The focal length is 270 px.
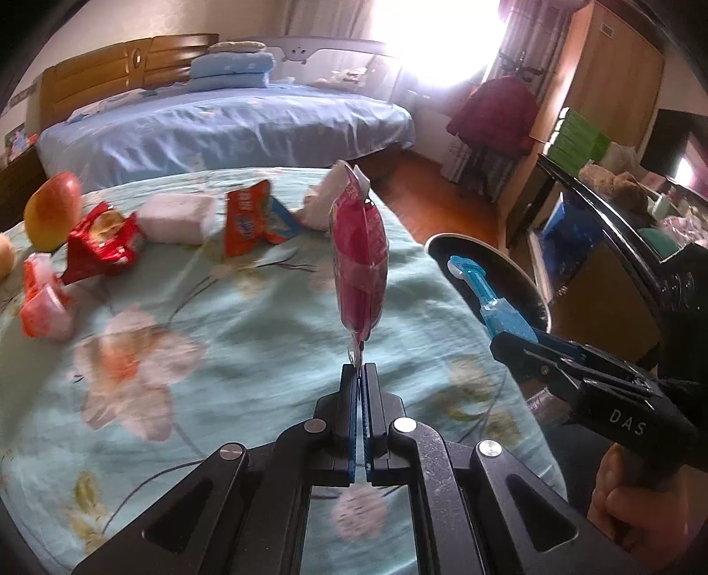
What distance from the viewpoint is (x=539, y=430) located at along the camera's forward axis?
6.25 inches

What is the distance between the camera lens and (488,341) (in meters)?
0.211

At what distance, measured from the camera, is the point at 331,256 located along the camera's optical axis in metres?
0.237

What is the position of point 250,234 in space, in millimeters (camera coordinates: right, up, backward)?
(-93, 59, -215)

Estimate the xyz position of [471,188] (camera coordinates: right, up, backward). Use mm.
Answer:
(982, 1010, -2103)

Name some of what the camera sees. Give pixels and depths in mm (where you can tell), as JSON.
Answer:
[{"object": "pink blister pack", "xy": [359, 252], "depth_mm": 89}, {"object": "apple", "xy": [50, 210]}]

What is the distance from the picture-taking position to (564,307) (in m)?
0.500

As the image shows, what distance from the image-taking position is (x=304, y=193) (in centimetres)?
30.7

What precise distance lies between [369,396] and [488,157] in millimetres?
2471

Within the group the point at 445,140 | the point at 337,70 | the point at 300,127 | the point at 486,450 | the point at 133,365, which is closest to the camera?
the point at 486,450

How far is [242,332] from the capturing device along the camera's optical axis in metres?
0.167

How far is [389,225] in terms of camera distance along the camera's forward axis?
29.9cm

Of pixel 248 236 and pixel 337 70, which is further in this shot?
pixel 337 70

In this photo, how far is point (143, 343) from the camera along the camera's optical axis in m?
0.138

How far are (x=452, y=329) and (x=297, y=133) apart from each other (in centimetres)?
67.4

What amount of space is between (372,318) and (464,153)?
2.399 metres

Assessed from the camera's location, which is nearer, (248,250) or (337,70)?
(248,250)
